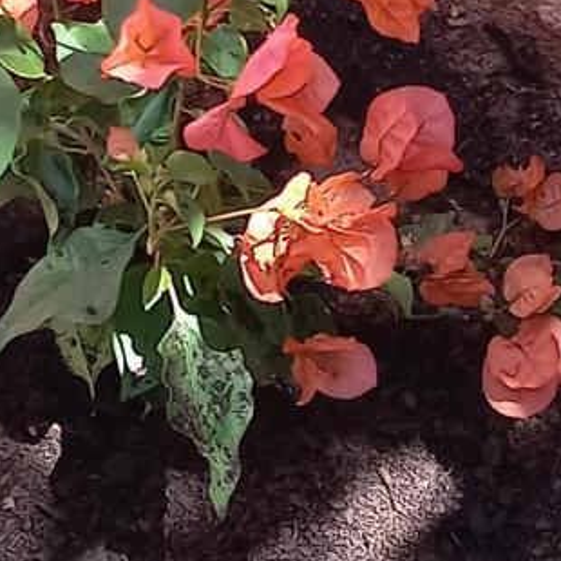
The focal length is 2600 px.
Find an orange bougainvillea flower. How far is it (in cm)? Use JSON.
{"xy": [319, 237], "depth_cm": 84.5}
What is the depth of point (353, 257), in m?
0.847
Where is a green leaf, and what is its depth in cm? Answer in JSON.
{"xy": [207, 400], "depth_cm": 87.2}
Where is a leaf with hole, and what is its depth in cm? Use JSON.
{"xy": [69, 285], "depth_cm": 88.7}
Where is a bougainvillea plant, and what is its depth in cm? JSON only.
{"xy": [196, 100], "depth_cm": 94.0}
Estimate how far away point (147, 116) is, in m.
0.896
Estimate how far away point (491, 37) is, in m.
1.028
